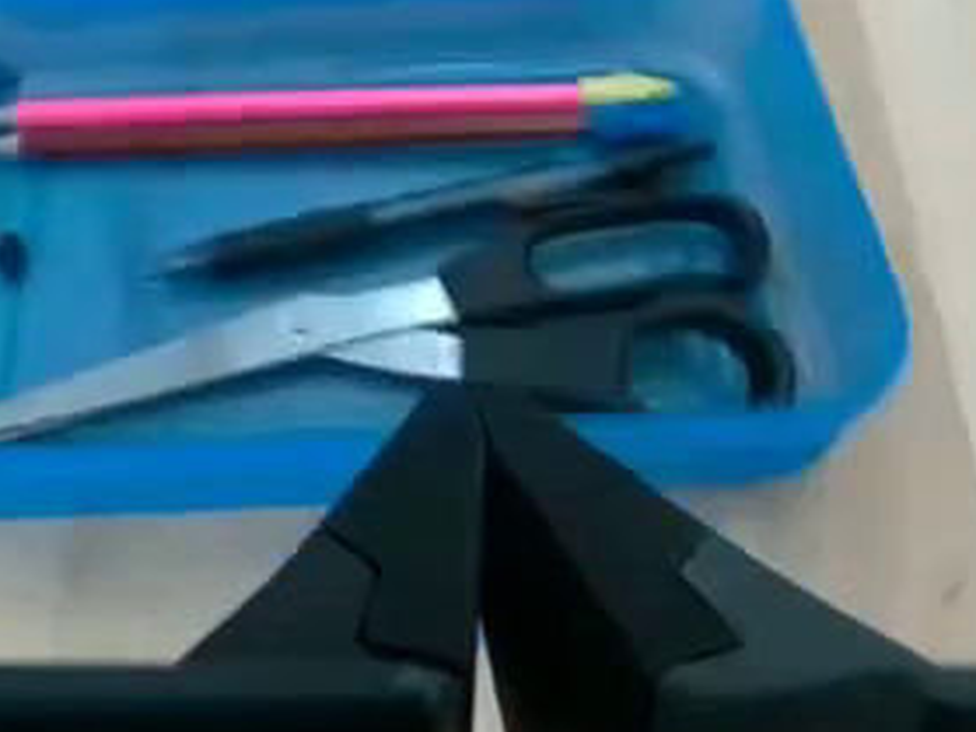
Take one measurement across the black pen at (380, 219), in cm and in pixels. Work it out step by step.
Real size ≈ 13.4 cm
Endpoints: (163, 272), (707, 140)
Size in pixels = √((707 − 163)² + (272 − 140)²) = 560 px
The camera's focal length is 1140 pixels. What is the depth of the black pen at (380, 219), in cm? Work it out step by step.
Depth = focal length × real size / size in pixels = 1140 × 13.4 / 560 = 27.3 cm
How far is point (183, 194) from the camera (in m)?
0.281
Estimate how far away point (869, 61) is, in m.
0.291
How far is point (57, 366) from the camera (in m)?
0.253
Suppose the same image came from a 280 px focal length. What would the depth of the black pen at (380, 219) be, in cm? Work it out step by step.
Depth = focal length × real size / size in pixels = 280 × 13.4 / 560 = 6.7 cm
